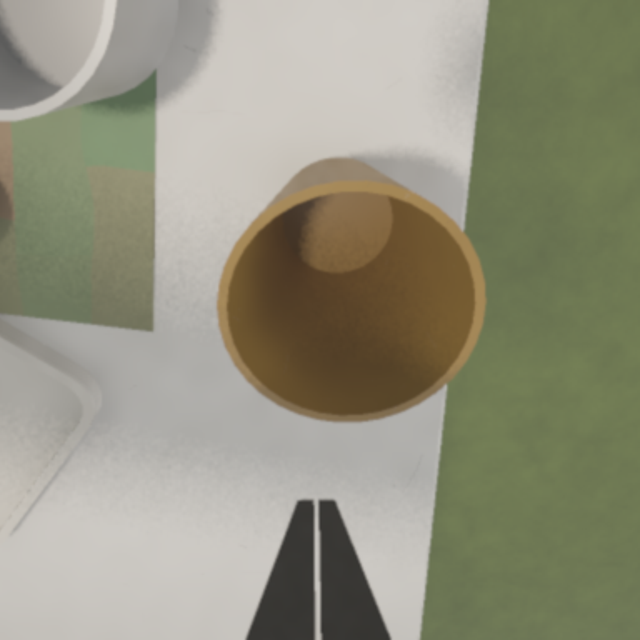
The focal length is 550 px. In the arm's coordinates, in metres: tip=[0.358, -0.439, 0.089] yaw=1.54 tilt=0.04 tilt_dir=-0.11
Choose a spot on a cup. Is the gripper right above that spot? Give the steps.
Cup: at (350, 295)
Spot straight below the gripper: (315, 362)
Error right in the image ≈ 0.016 m
Error up in the image ≈ 0.004 m
Image right, in the arm's axes = (cos(yaw), sin(yaw)) = (cos(1.54), sin(1.54)) = (0.031, 1.000)
Image up, in the arm's axes = (-sin(yaw), cos(yaw)) = (-1.000, 0.031)
Move = error right * image right + error up * image up = 0.016 * (0.031, 1.000) + 0.004 * (-1.000, 0.031) = (-0.004, 0.016) m
Target = tip + move = (0.358, -0.439) + (-0.004, 0.016) = (0.354, -0.423) m
Distance to move = sqrt((-0.004)^2 + 0.016^2) = 0.016 m
Lined up (within 0.02 m)? 0.016 < 0.02, so yes
